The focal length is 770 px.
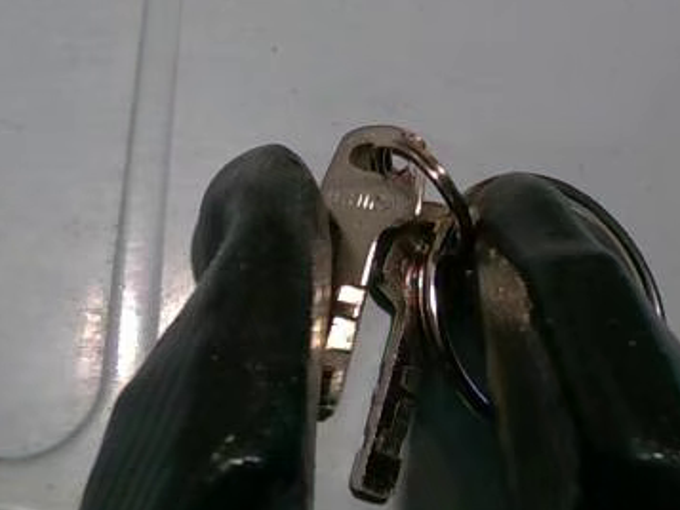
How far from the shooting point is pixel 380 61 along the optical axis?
12.4 centimetres

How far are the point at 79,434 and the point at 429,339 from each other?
4.5 cm

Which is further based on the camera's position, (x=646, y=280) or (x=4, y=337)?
(x=646, y=280)

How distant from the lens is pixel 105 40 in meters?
0.11

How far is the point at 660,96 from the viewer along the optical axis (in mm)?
142

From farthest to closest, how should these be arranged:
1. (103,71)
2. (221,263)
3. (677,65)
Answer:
(677,65) > (103,71) > (221,263)

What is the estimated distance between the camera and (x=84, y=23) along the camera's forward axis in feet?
0.36

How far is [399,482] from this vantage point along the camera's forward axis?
0.10m

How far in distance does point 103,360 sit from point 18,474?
0.59 inches

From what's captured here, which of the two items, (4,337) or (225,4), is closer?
(4,337)

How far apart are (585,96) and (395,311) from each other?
2.26 inches

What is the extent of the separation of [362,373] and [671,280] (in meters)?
0.06

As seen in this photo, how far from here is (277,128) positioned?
0.373ft

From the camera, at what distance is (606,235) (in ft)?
0.40

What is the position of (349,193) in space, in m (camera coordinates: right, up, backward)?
(0.001, 0.009, -0.113)

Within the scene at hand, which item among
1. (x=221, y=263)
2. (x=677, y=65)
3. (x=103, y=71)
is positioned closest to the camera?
(x=221, y=263)

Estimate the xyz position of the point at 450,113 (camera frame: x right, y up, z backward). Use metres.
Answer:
(0.018, 0.023, -0.123)

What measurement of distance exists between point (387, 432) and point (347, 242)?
0.086ft

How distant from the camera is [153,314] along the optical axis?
0.10 m

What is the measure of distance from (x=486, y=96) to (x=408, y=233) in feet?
0.11

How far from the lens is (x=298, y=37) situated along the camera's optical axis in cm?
12.1

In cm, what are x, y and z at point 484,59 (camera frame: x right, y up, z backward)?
(2.5, 3.4, -13.1)
